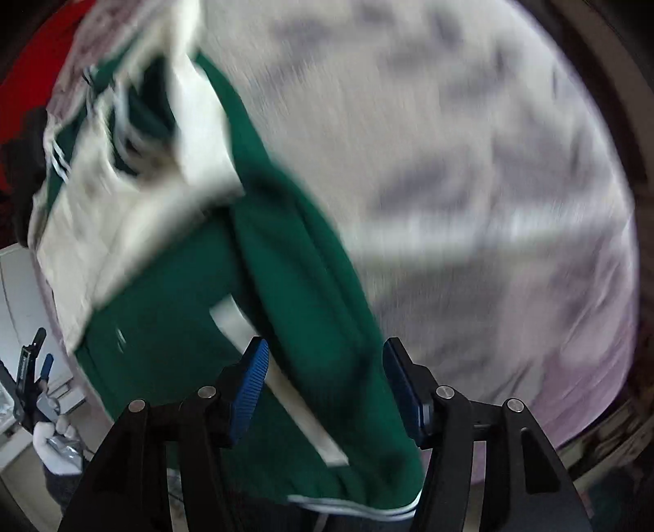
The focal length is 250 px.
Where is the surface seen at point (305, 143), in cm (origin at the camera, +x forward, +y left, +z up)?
(14.3, 1.2, 8.7)

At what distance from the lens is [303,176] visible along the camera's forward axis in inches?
5.81

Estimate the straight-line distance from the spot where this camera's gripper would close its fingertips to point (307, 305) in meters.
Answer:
0.026

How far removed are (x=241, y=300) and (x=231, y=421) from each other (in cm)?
8.7

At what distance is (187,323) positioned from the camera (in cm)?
15.1

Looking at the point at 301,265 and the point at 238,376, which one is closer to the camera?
the point at 238,376

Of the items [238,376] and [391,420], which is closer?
[238,376]

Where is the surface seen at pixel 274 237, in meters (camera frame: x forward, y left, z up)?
(0.134, 0.027, 0.023)

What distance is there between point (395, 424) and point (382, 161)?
0.163 metres

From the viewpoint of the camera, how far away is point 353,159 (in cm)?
13.9

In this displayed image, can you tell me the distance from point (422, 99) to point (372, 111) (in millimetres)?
35

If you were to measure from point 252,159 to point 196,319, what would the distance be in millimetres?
106

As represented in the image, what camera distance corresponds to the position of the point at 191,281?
147 mm

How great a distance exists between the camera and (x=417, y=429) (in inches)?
2.69

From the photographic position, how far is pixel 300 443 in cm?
15.9

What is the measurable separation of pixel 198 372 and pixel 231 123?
0.545ft

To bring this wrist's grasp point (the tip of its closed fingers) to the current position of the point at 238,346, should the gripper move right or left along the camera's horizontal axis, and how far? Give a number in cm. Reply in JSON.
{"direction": "left", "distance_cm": 5.6}

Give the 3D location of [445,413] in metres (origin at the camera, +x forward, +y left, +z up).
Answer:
(0.067, -0.039, -0.043)

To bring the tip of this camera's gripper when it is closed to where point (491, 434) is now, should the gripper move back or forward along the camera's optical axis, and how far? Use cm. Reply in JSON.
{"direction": "back", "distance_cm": 6.8}

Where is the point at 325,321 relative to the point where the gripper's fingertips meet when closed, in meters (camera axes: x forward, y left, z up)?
(0.008, 0.001, 0.014)

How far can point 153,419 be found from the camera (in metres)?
0.063

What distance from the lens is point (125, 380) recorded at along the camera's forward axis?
0.549ft

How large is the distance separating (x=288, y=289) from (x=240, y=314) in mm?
38

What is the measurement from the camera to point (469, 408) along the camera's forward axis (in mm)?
65

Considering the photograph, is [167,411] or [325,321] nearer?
[167,411]
